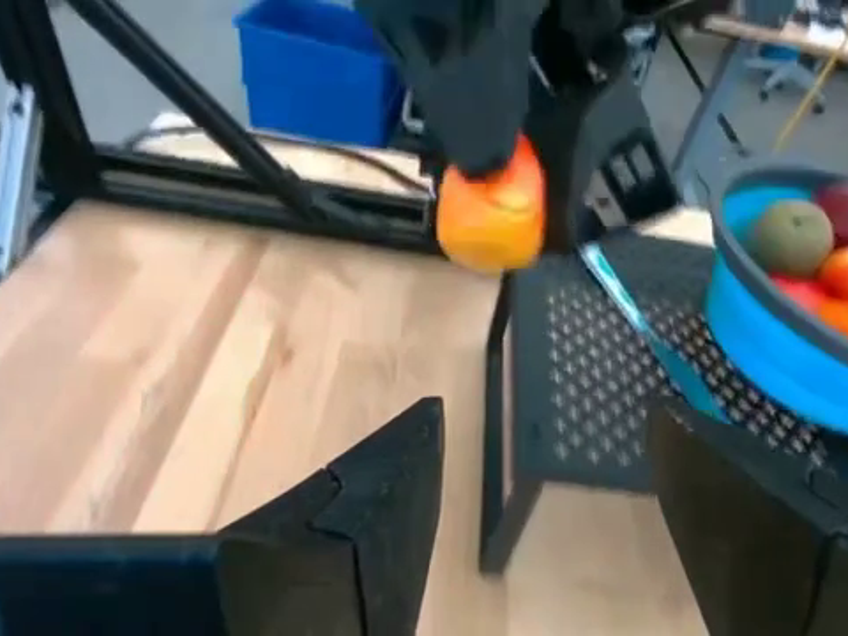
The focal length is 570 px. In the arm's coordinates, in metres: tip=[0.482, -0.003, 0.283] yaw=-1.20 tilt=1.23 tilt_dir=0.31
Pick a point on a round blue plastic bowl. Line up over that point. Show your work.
Round blue plastic bowl: pixel (769, 378)
Going straight down, the gripper lands: below the picture
Gap right in the picture: about 0.166 m
Gap up in the picture: about 0.147 m
Picture right, in the arm's axes = (cos(yaw), sin(yaw)) = (cos(-1.20), sin(-1.20)) = (0.362, -0.932)
Picture up, in the arm's axes = (-sin(yaw), cos(yaw)) = (0.932, 0.362)
Move = gap right * picture right + gap up * picture up = 0.166 * (0.362, -0.932) + 0.147 * (0.932, 0.362) = (0.197, -0.101) m
Target = tip + move = (0.482, -0.003) + (0.197, -0.101) = (0.679, -0.104) m
Distance to move = sqrt(0.197^2 + (-0.101)^2) = 0.221 m
Lined up to begin with (within 0.02 m)? 0.221 >= 0.02, so no
